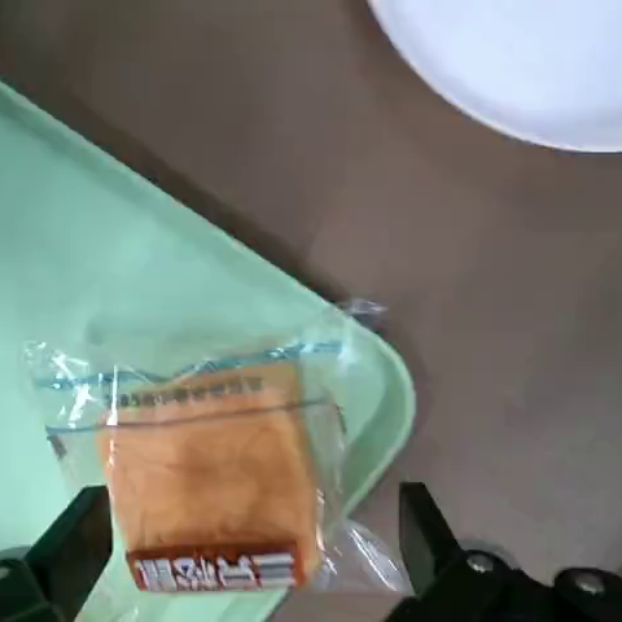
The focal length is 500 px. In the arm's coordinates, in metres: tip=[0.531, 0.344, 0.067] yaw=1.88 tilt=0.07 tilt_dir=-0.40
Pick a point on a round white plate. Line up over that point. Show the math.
Round white plate: at (572, 74)
Going straight down, the gripper lands at: (262, 473)
Offset right in the image ≈ 0.112 m
Offset up in the image ≈ 0.135 m
Image right, in the arm's axes = (cos(yaw), sin(yaw)) = (cos(1.88), sin(1.88)) = (-0.304, 0.953)
Image up, in the arm's axes = (-sin(yaw), cos(yaw)) = (-0.953, -0.304)
Move = offset right × image right + offset up × image up = 0.112 × (-0.304, 0.953) + 0.135 × (-0.953, -0.304) = (-0.163, 0.066) m
Target = tip + move = (0.531, 0.344) + (-0.163, 0.066) = (0.368, 0.410) m
Length of the move = √((-0.163)² + 0.066²) = 0.176 m
Lined up already (within 0.02 m)? 0.176 ≥ 0.02, so no
